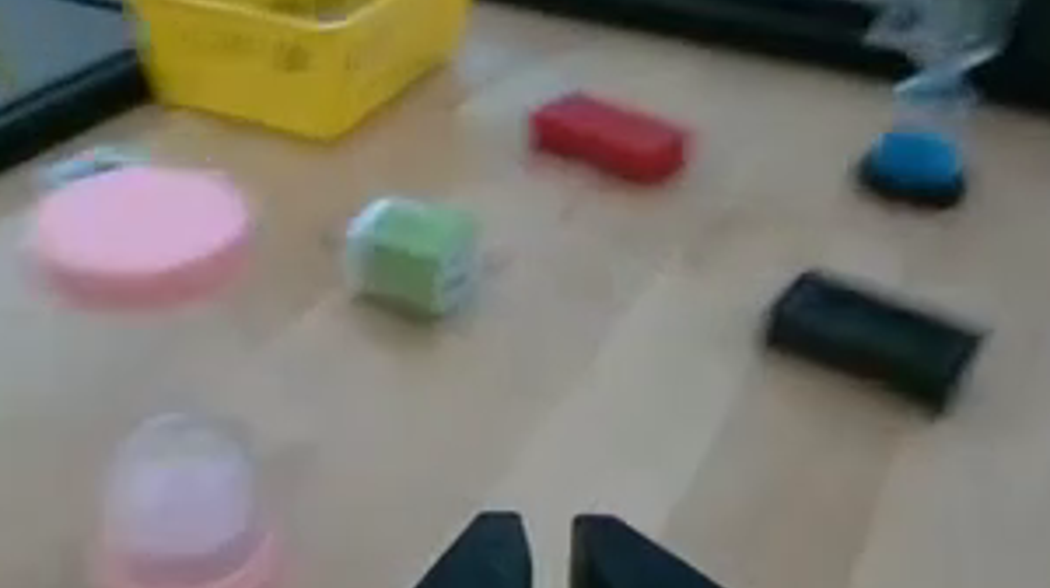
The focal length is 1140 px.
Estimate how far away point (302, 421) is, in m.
0.33
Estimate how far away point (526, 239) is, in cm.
42.4
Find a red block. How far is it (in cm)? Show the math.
Location: (589, 131)
Edges: (537, 115), (684, 162)
Span in the image = √((684 − 537)² + (162 − 115)²) = 154 px
True span ≈ 6.4 cm
Depth = focal length × true span ÷ span in the image = 1140 × 6.4 ÷ 154 = 47.4 cm
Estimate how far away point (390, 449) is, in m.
0.32
